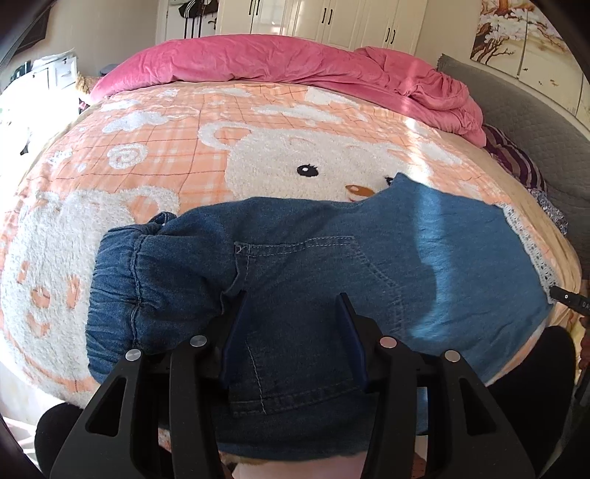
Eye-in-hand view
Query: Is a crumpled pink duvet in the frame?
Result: Yes.
